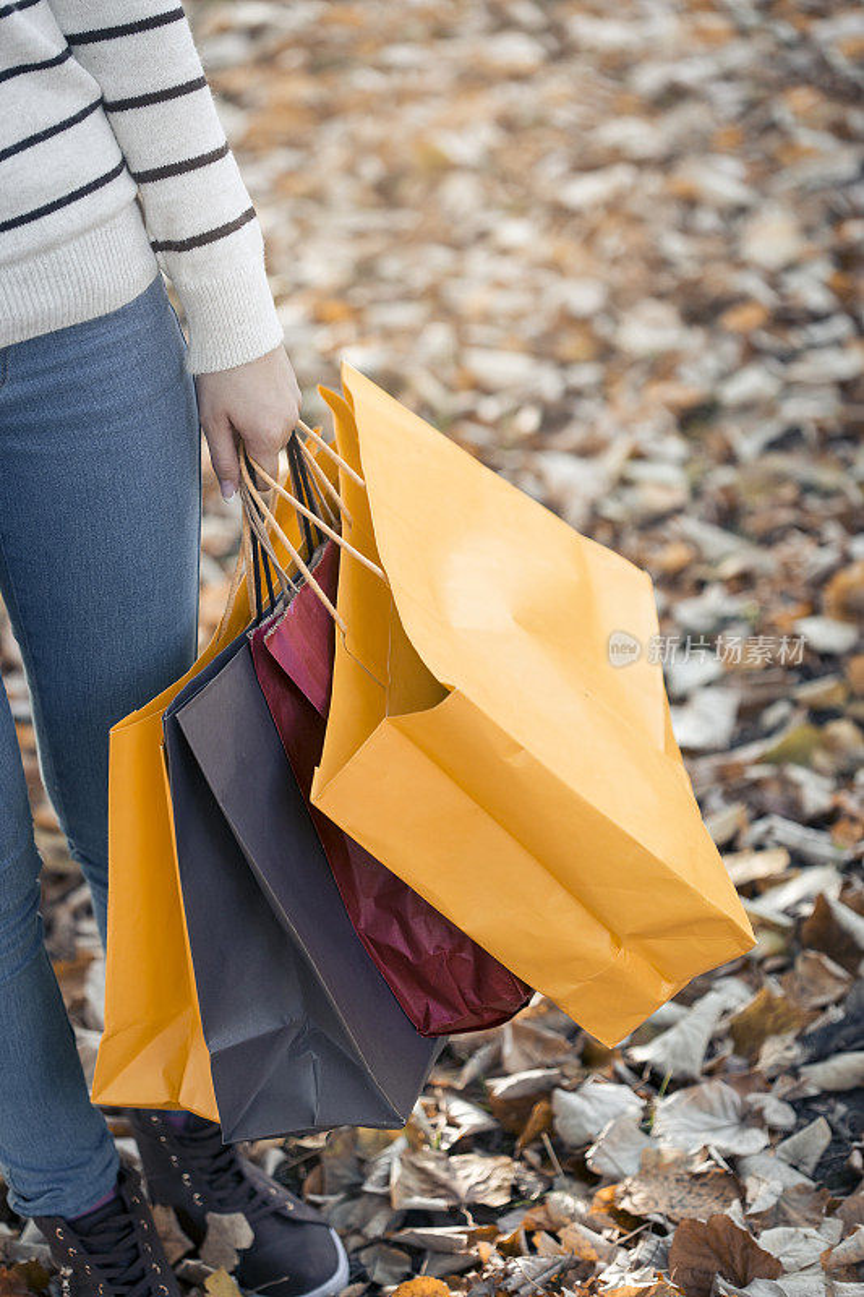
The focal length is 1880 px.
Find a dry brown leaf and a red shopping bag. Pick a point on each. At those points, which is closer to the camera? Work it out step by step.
Dry brown leaf: at (676, 1189), depth ≈ 165.3 cm
Red shopping bag: at (363, 882), depth ≈ 140.8 cm
Compare the depths: 140.8 < 165.3
Closer to the camera: red shopping bag
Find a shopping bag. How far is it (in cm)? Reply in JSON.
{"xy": [511, 730], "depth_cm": 131.1}
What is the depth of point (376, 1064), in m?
1.448
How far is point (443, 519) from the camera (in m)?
1.438
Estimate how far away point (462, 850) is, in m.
1.352
